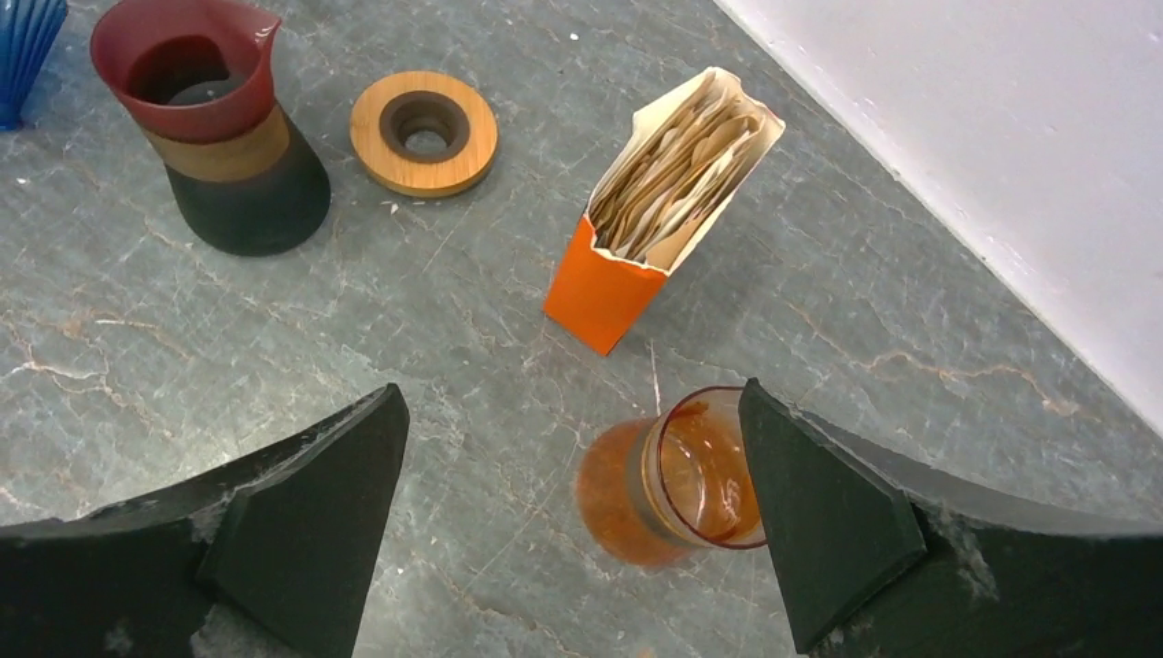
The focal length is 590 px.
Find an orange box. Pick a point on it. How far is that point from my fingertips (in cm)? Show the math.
Where the fingertips would meet: at (572, 397), depth ≈ 15.0 cm
Orange box: at (604, 288), depth ≈ 32.1 cm
Ahead = object depth − fingertip depth = 32.1 − 15.0 = 17.1 cm
Right of the fingertips ≈ 1.5 cm
Down from the fingertips ≈ -4.0 cm
Total distance = √(ahead² + right² + down²) = √(17.1² + 1.5² + (-4.0)²) = 17.6 cm
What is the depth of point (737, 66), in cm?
53.0
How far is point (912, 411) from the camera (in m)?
0.44
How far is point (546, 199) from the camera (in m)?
0.44
